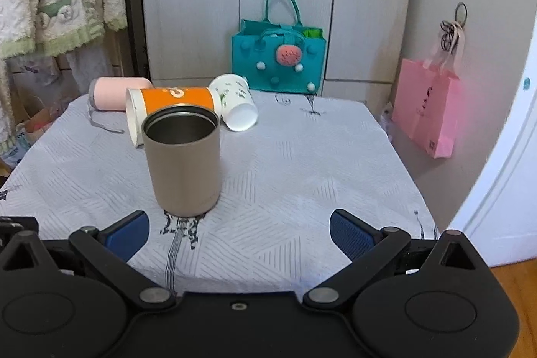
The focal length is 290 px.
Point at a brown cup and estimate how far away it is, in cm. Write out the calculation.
Position in the image: (181, 135)
Opposite edges: (179, 105), (183, 217)
Span in the image = sqrt((183 - 179)^2 + (217 - 105)^2) = 112 px
True span: about 12.2 cm
Depth = focal length * true span / span in the image = 290 * 12.2 / 112 = 31.6 cm
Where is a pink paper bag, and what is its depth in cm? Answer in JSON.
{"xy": [428, 95], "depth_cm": 80.2}
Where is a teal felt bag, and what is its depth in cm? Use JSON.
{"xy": [277, 57], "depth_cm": 85.6}
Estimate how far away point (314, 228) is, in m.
0.30
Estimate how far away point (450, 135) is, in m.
0.73
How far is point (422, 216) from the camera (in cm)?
31.0
